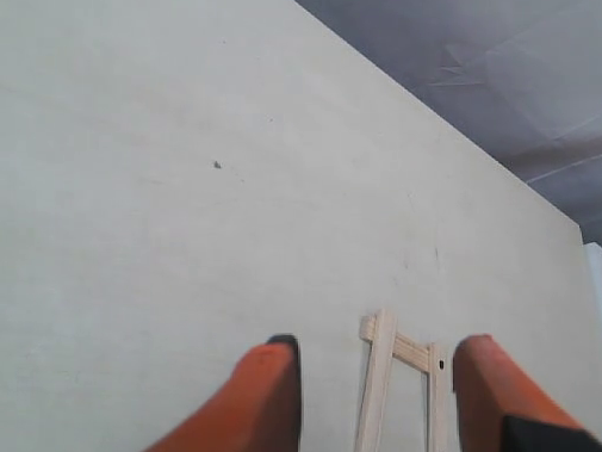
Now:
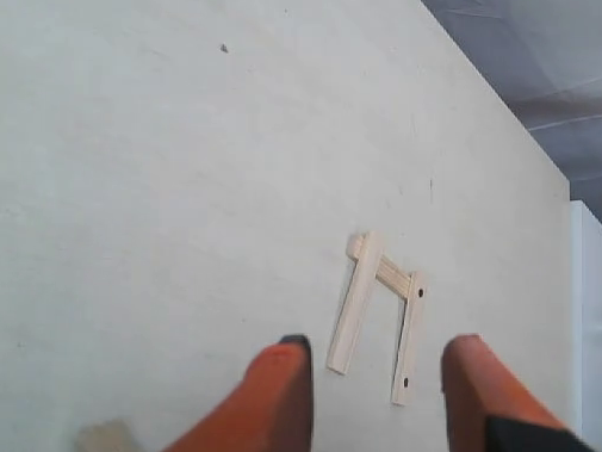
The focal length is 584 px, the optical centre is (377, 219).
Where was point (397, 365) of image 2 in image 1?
[429, 443]
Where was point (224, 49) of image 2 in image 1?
[217, 165]
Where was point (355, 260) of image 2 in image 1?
[370, 342]
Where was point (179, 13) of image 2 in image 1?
[170, 141]
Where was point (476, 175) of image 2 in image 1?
[481, 236]
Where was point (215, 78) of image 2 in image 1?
[210, 192]
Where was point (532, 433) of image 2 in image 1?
on the gripper
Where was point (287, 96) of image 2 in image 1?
[282, 195]
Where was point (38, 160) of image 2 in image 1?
[50, 301]
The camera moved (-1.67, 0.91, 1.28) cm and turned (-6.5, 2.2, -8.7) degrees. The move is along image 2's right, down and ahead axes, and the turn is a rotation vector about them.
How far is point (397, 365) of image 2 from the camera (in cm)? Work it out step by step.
In image 1: (429, 443)
Lens distortion: small
Without the rotation = (429, 443) rotated by (6.5, -2.2, 8.7) degrees = (377, 373)
Disparity in x = 377 - 397 = -20 px
Pixels from centre = 377 - 377 = 0 px
Depth = (focal length * move right - pixels from centre * move ahead) / disparity = (584 * (-1.67) - 0 * 1.28) / (-20) = (-975.28 - 0) / (-20) = -975.28 / (-20) = 48.8 cm
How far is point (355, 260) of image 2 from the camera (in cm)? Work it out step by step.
In image 1: (370, 342)
Lens distortion: small
Without the rotation = (370, 342) rotated by (6.5, -2.2, 8.7) degrees = (335, 270)
Disparity in x = 335 - 355 = -20 px
Pixels from centre = 335 - 377 = -42 px
Depth = (focal length * move right - pixels from centre * move ahead) / disparity = (584 * (-1.67) - (-42) * 1.28) / (-20) = (-975.28 - (-53.76)) / (-20) = -921.52 / (-20) = 46.1 cm
